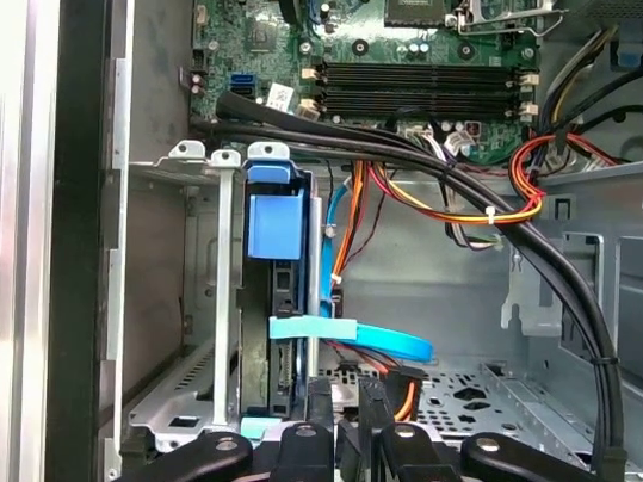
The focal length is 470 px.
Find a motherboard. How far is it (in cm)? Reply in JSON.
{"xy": [326, 23], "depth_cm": 33.8}
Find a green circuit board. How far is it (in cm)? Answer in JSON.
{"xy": [241, 34], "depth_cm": 34.1}
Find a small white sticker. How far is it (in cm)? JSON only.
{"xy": [278, 99], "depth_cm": 27.0}
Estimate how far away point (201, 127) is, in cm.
30.4
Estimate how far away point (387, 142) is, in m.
0.277
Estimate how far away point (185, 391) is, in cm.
24.1
